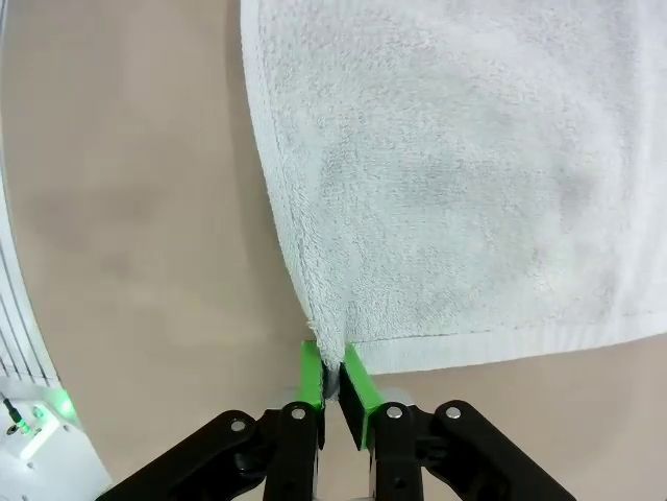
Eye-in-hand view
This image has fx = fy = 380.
<question>Does the surface at x=174, y=430 lie farther from the camera than the surface at x=437, y=50?
[A] No
[B] Yes</question>
<answer>[B]</answer>
<question>Does the surface at x=565, y=354 lie farther from the camera than the surface at x=152, y=143?
[A] No
[B] Yes</question>
<answer>[B]</answer>
<question>Does the surface at x=368, y=405 lie farther from the camera than the surface at x=353, y=285?
[A] No
[B] Yes</question>
<answer>[A]</answer>
<question>Depth of the surface at x=535, y=38 from the viewer?
[A] 0.033 metres
[B] 0.051 metres
[C] 0.078 metres
[D] 0.119 metres</question>
<answer>[D]</answer>
<question>Please estimate how far the surface at x=152, y=143 lies from the surface at x=565, y=354.
[A] 0.224 metres
[B] 0.480 metres
[C] 0.105 metres</question>
<answer>[A]</answer>
<question>If you measured straight from the surface at x=437, y=50 to the surface at x=353, y=285 with a ruler, what would you get?
[A] 0.177 metres
[B] 0.094 metres</question>
<answer>[B]</answer>
<question>Estimate how far the surface at x=174, y=430 lies from the surface at x=535, y=38 in the physical scene.
[A] 0.081 metres
[B] 0.147 metres
[C] 0.267 metres</question>
<answer>[C]</answer>
